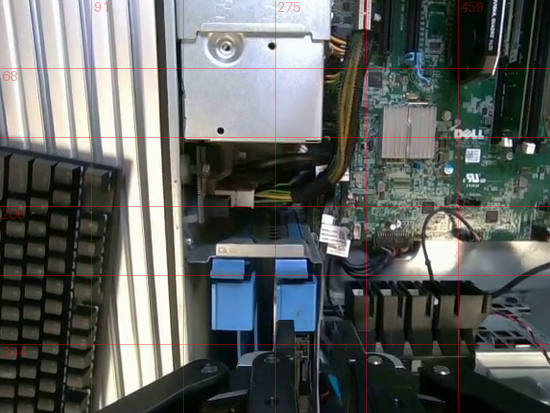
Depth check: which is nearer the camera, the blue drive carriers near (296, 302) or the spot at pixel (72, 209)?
the blue drive carriers near (296, 302)
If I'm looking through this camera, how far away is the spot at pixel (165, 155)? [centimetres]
about 17.1 centimetres
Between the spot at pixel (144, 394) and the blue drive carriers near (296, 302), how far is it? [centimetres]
about 11.7 centimetres
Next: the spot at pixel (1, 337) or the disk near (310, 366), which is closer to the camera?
the disk near (310, 366)
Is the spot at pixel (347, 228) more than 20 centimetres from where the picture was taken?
yes
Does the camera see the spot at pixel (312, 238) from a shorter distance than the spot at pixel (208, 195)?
no
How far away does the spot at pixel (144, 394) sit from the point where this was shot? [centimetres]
about 8.7 centimetres
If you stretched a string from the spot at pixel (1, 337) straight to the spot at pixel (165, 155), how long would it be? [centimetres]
about 29.1 centimetres
